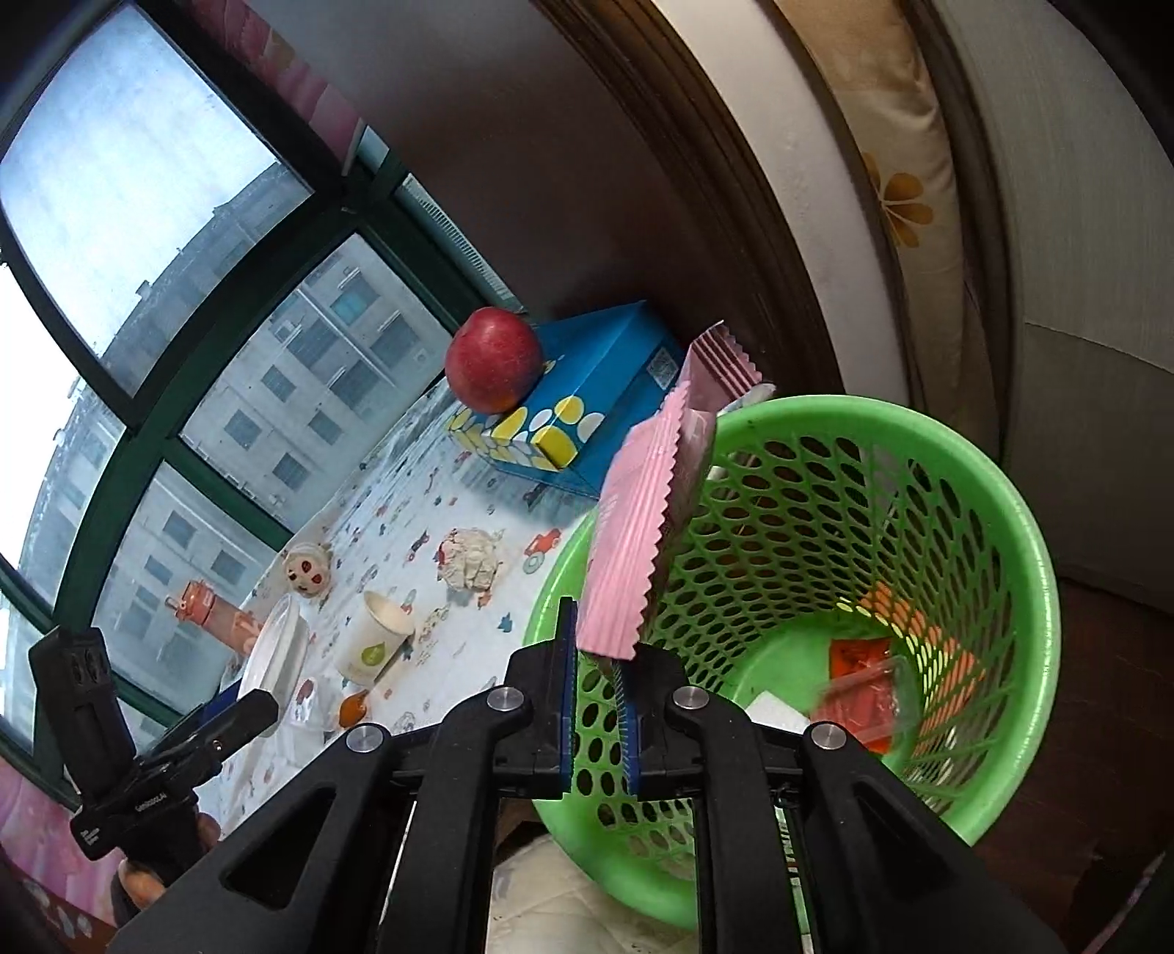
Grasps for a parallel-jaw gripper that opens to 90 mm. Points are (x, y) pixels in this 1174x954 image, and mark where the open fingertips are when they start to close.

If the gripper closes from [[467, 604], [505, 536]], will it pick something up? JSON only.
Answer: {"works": false, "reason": "misses"}

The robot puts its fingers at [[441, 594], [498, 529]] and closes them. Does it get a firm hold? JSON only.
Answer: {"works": true}

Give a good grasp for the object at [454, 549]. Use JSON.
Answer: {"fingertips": [[453, 604], [488, 524]]}

